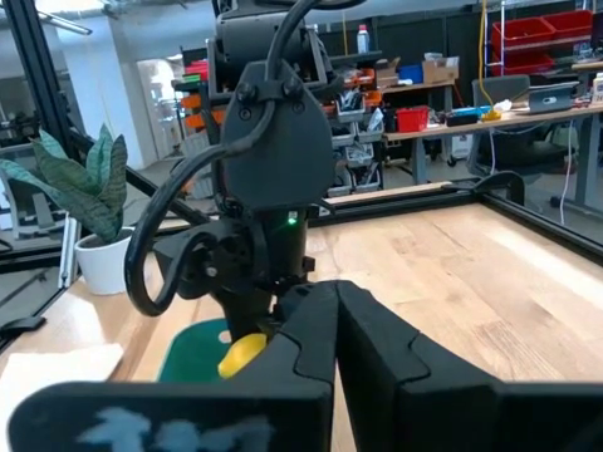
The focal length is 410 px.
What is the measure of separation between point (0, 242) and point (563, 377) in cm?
88.4

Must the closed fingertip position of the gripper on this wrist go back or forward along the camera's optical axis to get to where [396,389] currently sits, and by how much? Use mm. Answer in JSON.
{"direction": "back", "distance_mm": 50}

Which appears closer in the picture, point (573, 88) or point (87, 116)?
point (573, 88)

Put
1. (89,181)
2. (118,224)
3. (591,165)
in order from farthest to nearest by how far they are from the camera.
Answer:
1. (591,165)
2. (118,224)
3. (89,181)

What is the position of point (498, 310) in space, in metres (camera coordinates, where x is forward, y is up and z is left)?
(0.414, -0.085, -0.197)

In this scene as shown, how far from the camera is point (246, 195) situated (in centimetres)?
21.2

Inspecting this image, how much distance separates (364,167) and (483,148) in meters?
0.796

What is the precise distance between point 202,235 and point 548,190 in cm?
333.9

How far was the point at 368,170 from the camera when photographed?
7.644 ft

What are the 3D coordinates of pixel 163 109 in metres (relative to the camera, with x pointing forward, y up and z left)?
(4.589, 1.306, 1.547)

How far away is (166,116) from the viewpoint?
4.600m

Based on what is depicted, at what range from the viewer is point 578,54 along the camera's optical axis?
3.485 m

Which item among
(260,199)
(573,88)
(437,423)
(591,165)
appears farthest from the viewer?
(591,165)

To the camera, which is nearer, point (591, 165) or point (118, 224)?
point (118, 224)

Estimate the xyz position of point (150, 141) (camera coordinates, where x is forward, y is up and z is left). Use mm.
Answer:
(4626, 961, 1717)

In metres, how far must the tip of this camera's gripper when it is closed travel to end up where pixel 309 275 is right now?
0.443

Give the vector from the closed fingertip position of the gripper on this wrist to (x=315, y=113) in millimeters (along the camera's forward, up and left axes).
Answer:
(103, 77, 1)

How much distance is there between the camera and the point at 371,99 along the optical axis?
2232 millimetres

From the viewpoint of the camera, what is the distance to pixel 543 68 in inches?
142.72

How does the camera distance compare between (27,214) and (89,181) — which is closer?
(89,181)

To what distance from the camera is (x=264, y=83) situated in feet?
0.685

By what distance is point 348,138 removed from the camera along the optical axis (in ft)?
7.231

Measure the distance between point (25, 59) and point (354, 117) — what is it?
1.758 m

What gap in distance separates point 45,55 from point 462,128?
1957 millimetres

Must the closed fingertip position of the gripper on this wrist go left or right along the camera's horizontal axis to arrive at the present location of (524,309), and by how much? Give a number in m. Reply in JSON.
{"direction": "right", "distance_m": 0.213}

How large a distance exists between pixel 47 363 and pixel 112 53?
4806 mm

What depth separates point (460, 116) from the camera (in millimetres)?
2223
